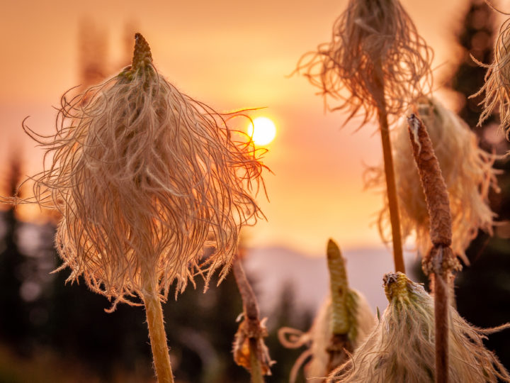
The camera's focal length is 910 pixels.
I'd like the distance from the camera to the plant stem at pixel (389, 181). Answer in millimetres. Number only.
235
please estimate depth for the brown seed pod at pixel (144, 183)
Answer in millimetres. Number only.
197
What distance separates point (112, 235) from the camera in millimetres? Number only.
203
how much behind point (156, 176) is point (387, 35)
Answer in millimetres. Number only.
49
